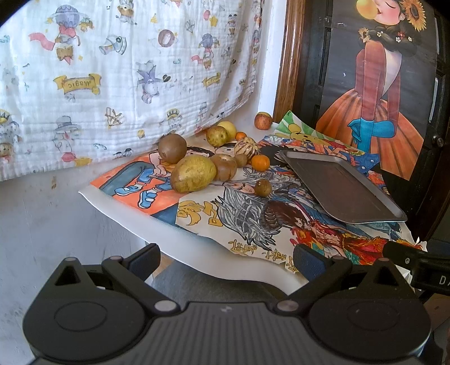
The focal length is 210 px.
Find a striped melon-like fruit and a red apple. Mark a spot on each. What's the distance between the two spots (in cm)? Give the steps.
Striped melon-like fruit: pixel (246, 146), depth ≈ 40.8 cm
Red apple: pixel (263, 120), depth ≈ 71.9 cm
Difference in the image plane ≈ 19.6 cm
Depth difference = 71.9 - 40.8 = 31.1 cm
Straight-line distance = √(difference in the image plane² + depth difference²) = √(19.6² + 31.1²) = 36.8 cm
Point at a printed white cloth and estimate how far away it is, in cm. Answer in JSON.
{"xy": [112, 84], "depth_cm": 23.9}
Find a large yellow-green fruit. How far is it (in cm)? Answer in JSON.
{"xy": [192, 173], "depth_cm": 28.2}
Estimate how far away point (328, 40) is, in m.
0.707
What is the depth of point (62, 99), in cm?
18.3
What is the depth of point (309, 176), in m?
0.417
